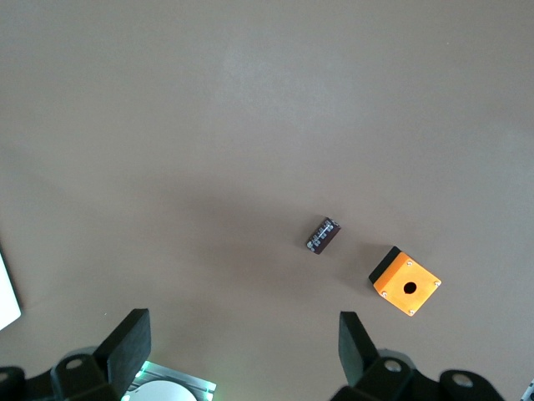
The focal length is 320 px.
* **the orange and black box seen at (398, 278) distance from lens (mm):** 531
